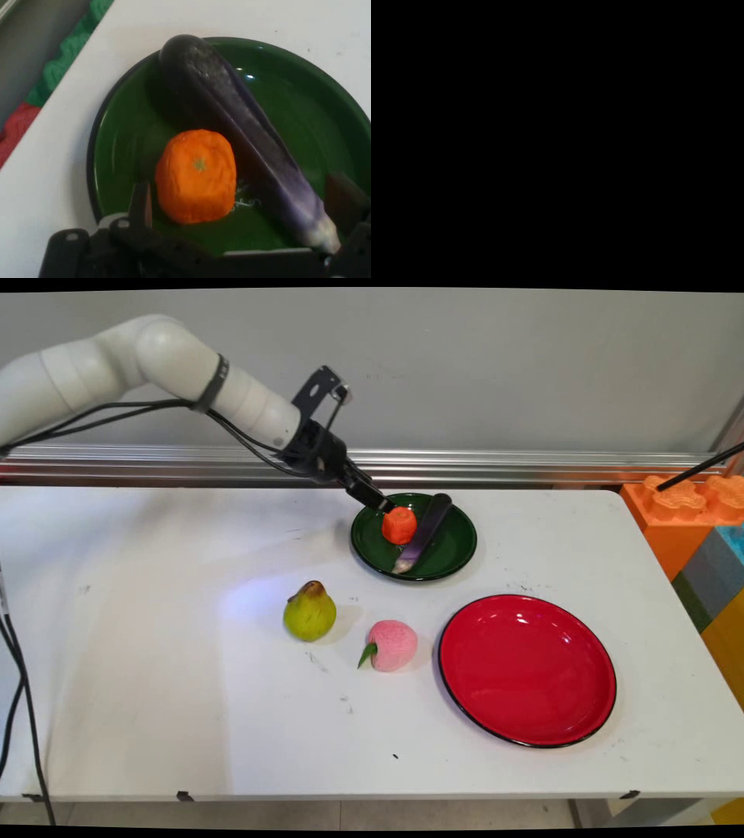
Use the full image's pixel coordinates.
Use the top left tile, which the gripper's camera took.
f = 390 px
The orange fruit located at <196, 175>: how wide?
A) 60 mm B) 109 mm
A)

